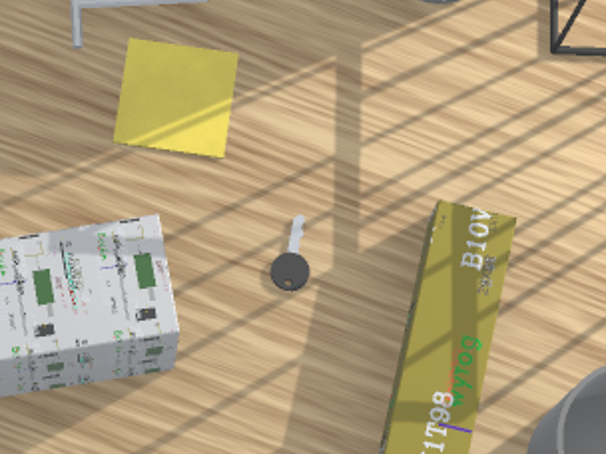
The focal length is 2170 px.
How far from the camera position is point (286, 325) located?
47.82 inches

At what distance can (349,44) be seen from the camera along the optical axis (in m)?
1.264

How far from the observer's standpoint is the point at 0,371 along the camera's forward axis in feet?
3.692

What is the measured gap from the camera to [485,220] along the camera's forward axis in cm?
120.4

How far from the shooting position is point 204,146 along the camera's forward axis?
4.057ft

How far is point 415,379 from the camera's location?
1175 mm

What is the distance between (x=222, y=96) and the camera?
1246mm

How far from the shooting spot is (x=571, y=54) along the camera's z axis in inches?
50.02
